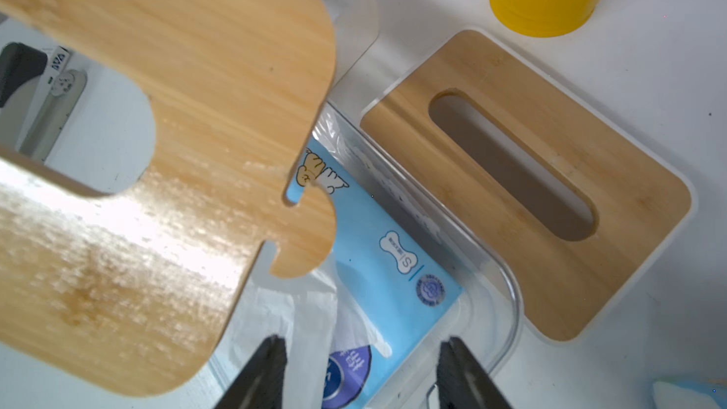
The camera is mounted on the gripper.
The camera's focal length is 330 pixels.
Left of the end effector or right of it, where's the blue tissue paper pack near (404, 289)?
right

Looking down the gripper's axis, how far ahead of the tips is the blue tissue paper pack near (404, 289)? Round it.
7 cm

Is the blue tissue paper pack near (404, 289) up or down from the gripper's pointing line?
down

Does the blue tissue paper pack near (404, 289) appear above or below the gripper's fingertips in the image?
above

